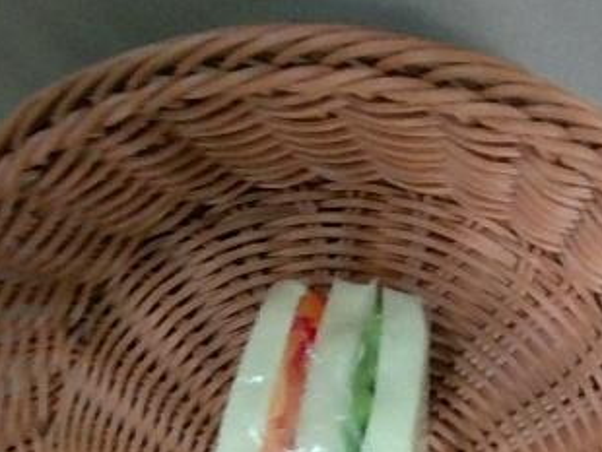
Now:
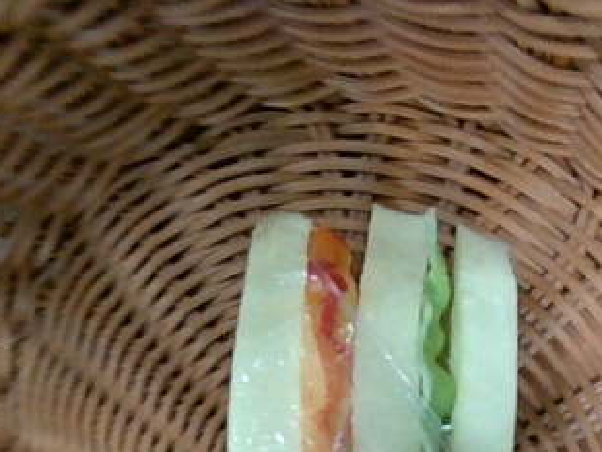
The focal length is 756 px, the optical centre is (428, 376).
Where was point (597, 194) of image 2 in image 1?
[532, 248]
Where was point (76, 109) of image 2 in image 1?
[107, 201]
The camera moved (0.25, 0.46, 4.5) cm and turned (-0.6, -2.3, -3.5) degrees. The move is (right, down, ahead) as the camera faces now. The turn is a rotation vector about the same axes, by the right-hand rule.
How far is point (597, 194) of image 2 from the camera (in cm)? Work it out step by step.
Match in image 1: (532, 248)
Lens distortion: small
Corrected for the turn = (532, 248) rotated by (0.6, 2.3, 3.5) degrees = (571, 247)
Parallax in y = 247 - 194 = 53 px
Pixels from centre = 247 - 376 = -129 px
Depth = (focal length * move down - pixels from centre * move ahead) / parallax = (756 * 0.46 - (-129) * 4.5) / 53 = (347.76 - (-580.5)) / 53 = 928.26 / 53 = 17.5 cm
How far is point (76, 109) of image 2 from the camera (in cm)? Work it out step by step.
Match in image 1: (107, 201)
Lens distortion: small
Corrected for the turn = (107, 201) rotated by (0.6, 2.3, 3.5) degrees = (153, 177)
Parallax in x = 153 - 76 = 77 px
Pixels from centre = 153 - 428 = -275 px
Depth = (focal length * move right - pixels from centre * move ahead) / parallax = (756 * 0.25 - (-275) * 4.5) / 77 = (189 - (-1237.5)) / 77 = 1426.5 / 77 = 18.5 cm
